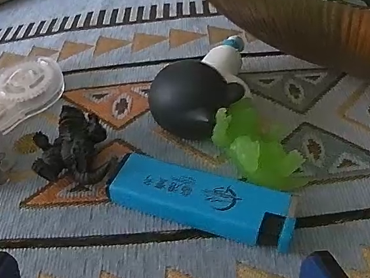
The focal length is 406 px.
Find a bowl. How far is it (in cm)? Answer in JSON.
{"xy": [350, 23], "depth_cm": 15.3}
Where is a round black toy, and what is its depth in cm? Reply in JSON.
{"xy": [192, 102], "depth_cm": 18.0}
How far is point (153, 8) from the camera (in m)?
0.309
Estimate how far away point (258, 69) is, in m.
0.237
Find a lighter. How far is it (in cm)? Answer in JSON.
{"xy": [202, 201], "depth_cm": 15.9}
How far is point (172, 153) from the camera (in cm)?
19.6
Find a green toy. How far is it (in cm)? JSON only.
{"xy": [258, 152], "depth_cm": 16.4}
